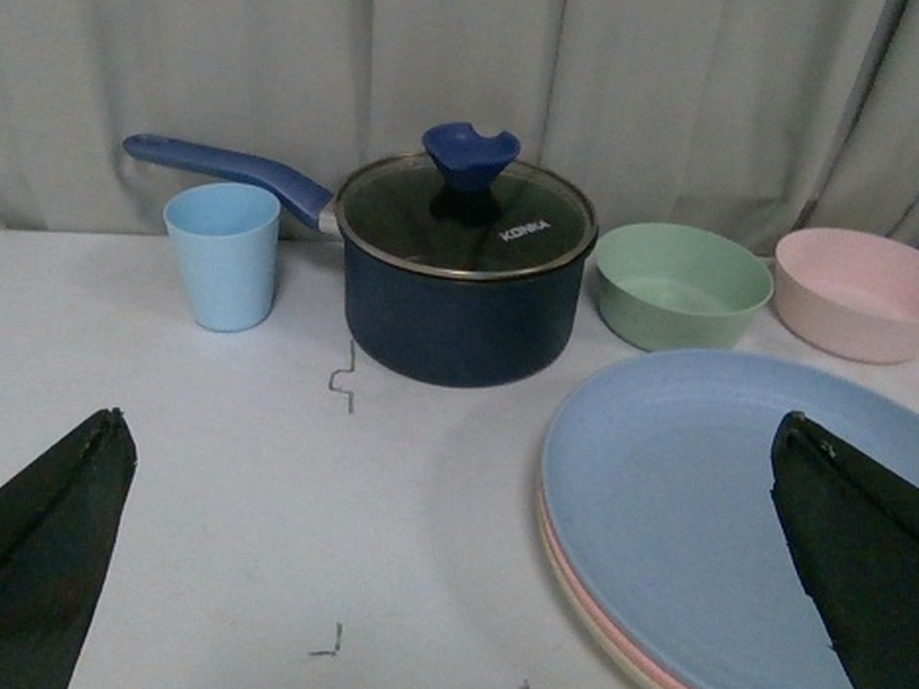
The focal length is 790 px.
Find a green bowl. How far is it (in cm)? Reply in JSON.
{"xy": [681, 288], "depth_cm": 58.9}
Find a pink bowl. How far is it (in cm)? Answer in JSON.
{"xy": [864, 313], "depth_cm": 50.6}
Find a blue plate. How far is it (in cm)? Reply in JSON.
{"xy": [654, 471], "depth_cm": 42.4}
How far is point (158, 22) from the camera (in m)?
0.528
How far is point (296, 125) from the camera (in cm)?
57.2
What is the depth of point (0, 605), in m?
0.072
